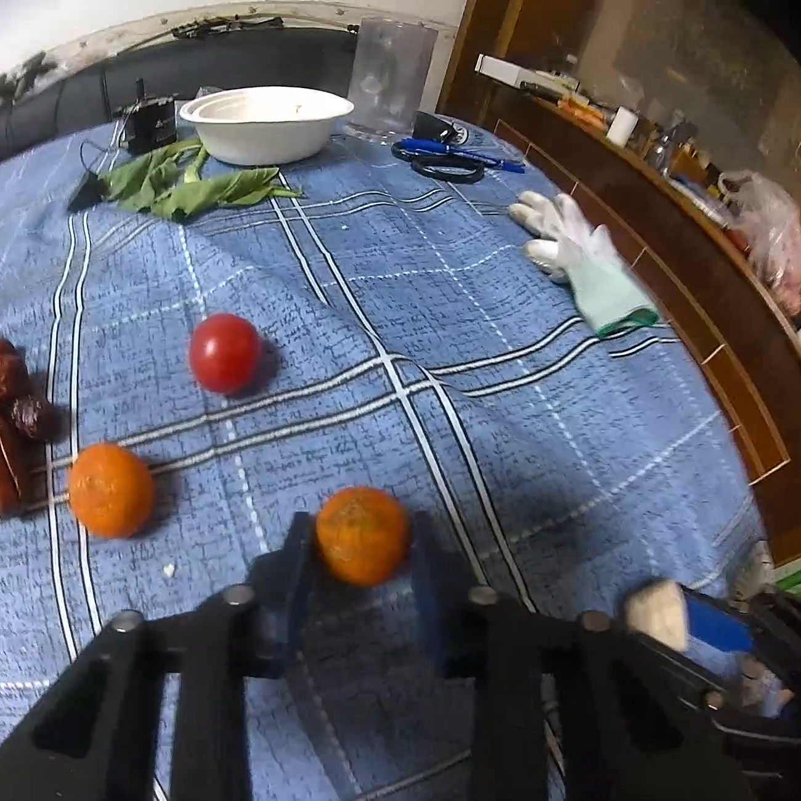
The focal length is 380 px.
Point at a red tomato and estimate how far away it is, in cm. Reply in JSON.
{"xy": [225, 353], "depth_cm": 13.0}
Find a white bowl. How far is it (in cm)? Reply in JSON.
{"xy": [267, 124], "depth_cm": 19.6}
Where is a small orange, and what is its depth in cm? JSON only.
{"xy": [362, 546], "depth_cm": 10.4}
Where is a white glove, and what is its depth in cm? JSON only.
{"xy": [581, 259], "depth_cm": 20.7}
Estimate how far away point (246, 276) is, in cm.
16.0
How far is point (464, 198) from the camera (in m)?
0.268
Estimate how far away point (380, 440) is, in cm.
14.6
